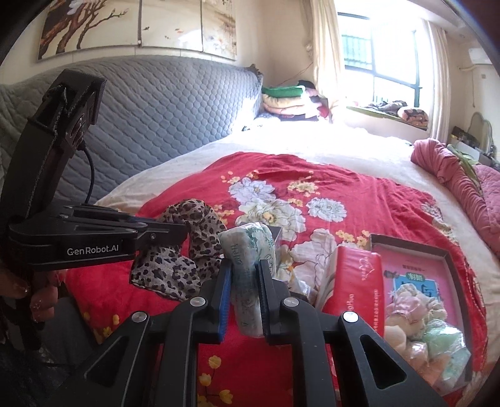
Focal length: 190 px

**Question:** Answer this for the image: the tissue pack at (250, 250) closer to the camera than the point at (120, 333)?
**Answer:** No.

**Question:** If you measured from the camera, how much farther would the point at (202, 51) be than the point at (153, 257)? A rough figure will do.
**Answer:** The point at (202, 51) is 953 millimeters farther back.

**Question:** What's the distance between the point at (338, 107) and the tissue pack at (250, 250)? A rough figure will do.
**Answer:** Around 2715 millimeters.

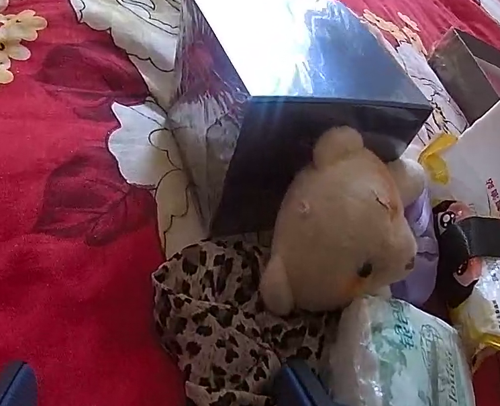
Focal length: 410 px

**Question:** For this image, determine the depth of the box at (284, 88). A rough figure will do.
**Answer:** Somewhere near 118 millimeters.

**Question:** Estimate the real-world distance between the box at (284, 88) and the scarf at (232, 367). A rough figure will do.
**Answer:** Somewhere around 84 millimeters.

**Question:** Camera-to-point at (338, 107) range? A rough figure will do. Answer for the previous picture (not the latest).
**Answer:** 2071 millimeters.

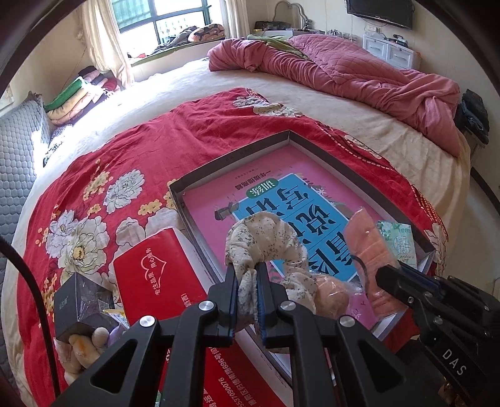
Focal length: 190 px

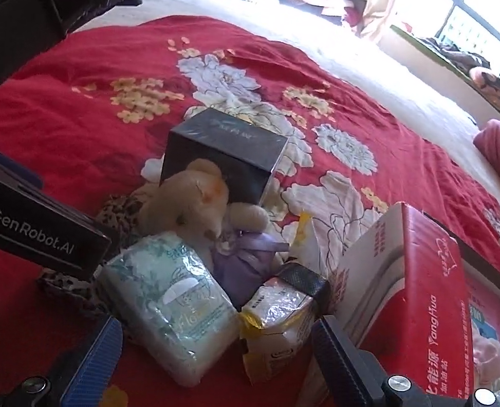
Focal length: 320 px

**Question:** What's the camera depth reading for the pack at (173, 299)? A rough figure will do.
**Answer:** Roughly 154 millimeters.

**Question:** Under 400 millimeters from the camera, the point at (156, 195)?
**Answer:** Yes.

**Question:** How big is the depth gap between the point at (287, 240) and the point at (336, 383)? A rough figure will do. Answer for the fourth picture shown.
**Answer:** by 169 millimeters

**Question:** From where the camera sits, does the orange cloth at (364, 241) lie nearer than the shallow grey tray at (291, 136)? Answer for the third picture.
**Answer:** Yes.

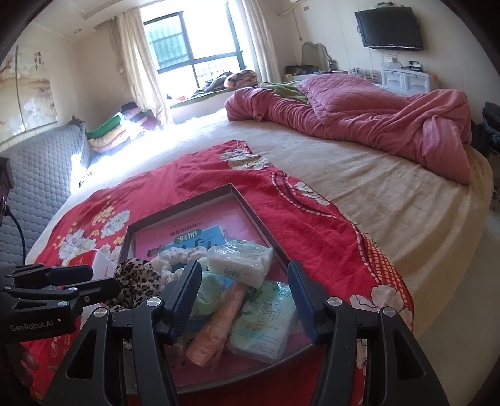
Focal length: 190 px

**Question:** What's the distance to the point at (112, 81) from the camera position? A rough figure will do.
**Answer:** Its depth is about 1775 millimeters.

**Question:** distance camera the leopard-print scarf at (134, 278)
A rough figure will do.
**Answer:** Its depth is about 171 millimeters.

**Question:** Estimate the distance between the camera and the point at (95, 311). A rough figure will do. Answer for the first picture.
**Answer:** Close to 224 millimeters.

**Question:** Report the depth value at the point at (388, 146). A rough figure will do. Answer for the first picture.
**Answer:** It's roughly 1061 millimeters from the lens.

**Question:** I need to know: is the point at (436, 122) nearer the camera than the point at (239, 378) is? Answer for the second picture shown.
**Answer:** No.

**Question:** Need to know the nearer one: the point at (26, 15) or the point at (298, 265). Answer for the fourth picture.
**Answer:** The point at (26, 15), by the look of it.

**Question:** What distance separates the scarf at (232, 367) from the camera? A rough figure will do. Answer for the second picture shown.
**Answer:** The scarf at (232, 367) sits about 118 millimeters away.

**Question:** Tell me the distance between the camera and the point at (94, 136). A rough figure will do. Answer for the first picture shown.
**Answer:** About 491 millimeters from the camera.

